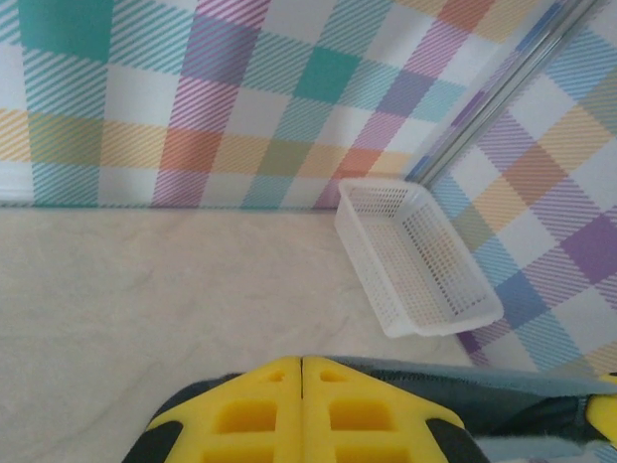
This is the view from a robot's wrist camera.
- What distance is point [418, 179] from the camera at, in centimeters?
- 93.6 centimeters
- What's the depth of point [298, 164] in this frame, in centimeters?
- 75.2 centimeters
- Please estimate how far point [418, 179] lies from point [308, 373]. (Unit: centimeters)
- 90.8 centimeters
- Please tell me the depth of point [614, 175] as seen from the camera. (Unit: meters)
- 0.642 meters
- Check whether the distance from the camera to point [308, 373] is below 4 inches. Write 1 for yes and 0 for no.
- 1
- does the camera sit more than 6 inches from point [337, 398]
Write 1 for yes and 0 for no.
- 0
